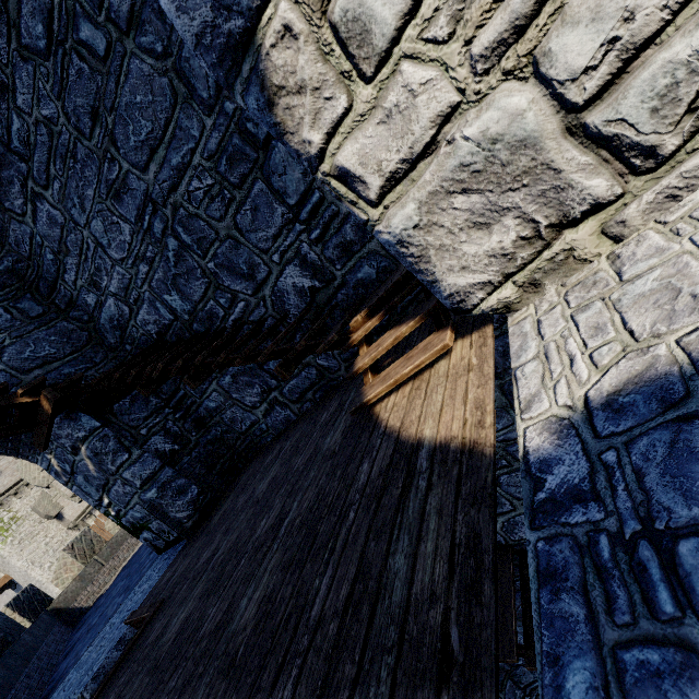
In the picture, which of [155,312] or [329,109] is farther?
[155,312]

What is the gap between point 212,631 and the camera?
7.90 feet

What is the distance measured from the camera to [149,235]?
4.93 metres

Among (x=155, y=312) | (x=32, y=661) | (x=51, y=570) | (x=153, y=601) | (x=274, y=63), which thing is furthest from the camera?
(x=51, y=570)

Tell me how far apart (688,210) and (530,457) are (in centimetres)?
140

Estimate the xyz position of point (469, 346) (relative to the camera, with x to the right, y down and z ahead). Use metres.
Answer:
(0.84, -0.02, 2.44)

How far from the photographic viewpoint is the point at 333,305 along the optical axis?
4.41 meters

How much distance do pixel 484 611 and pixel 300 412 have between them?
4976mm

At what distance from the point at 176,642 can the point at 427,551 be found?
2692mm

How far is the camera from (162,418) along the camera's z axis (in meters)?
6.50

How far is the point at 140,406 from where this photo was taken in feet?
21.0

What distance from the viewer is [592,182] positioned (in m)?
1.77

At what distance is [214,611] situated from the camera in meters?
2.63

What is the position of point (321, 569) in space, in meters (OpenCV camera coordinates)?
(-0.15, 1.17, 1.86)

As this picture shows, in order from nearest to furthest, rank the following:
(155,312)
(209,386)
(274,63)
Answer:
(274,63) → (155,312) → (209,386)

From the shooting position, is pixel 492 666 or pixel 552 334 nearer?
pixel 492 666

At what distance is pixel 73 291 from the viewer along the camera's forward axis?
6.11m

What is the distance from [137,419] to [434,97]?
6632mm

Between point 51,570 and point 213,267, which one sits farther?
point 51,570

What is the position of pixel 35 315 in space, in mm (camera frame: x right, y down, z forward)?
(-5531, -606, 6156)

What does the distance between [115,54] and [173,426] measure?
546 centimetres

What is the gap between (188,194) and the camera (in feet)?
14.4

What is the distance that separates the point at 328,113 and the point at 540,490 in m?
2.13
